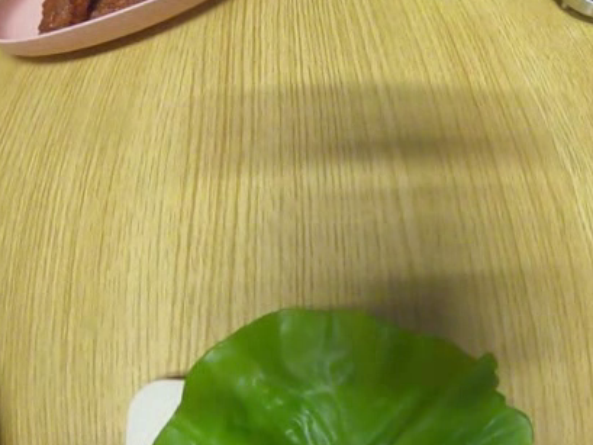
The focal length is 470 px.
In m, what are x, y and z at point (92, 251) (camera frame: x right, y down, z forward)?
(-0.088, 0.010, 0.192)

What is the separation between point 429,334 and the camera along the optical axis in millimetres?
160

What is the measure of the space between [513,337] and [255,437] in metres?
0.101

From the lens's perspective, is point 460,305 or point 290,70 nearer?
point 460,305

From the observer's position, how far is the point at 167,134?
0.725 feet

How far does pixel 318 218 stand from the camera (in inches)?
7.44

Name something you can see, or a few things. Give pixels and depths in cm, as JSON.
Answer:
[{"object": "lettuce leaf", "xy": [342, 435], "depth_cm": 12.4}]

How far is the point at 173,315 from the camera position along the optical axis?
174 mm

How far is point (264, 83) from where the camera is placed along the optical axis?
234 millimetres

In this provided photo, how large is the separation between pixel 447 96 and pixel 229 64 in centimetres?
11.3

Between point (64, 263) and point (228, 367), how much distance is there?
101 millimetres

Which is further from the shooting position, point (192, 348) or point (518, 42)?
point (518, 42)

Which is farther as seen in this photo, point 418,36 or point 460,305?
point 418,36

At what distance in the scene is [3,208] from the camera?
0.692 ft

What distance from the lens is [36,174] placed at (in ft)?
0.718

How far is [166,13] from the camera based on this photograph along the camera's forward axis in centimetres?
25.4

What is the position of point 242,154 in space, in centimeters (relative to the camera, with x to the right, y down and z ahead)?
(-2.4, -3.5, 20.9)

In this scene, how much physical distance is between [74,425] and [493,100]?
0.825 feet
